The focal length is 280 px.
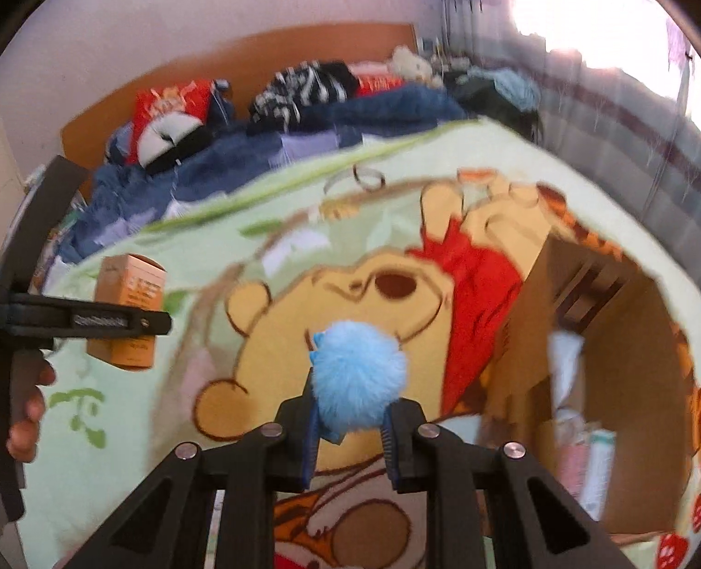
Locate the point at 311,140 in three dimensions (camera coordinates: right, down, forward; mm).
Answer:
(-108, -407, 724)

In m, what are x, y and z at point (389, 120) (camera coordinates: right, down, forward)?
(0.132, -0.552, 0.836)

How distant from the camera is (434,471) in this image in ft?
0.196

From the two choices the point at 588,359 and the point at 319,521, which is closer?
the point at 319,521

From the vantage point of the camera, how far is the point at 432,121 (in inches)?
32.52

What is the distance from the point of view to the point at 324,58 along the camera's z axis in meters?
1.036

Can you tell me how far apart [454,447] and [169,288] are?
46.9 centimetres

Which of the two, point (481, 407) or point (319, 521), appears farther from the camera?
point (481, 407)

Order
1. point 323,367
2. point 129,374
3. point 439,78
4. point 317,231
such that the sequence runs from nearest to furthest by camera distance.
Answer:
point 323,367 → point 129,374 → point 317,231 → point 439,78

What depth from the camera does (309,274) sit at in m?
0.380

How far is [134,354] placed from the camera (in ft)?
0.506

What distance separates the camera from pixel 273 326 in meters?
0.332

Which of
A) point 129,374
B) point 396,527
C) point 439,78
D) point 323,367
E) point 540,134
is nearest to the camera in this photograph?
point 323,367

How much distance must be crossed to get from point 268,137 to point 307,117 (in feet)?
0.554

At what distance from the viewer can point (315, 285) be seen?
1.196ft

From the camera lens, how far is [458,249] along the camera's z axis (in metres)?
0.401

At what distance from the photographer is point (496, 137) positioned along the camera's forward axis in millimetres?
728

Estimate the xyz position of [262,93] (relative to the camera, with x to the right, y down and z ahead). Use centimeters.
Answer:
(-32.8, -73.0, 86.7)

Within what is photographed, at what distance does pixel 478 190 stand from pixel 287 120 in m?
0.623

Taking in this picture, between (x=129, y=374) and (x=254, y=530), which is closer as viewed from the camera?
(x=254, y=530)

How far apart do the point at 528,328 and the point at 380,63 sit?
1.483 meters

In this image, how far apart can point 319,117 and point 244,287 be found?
28.62 inches

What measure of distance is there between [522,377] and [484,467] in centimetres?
14.4
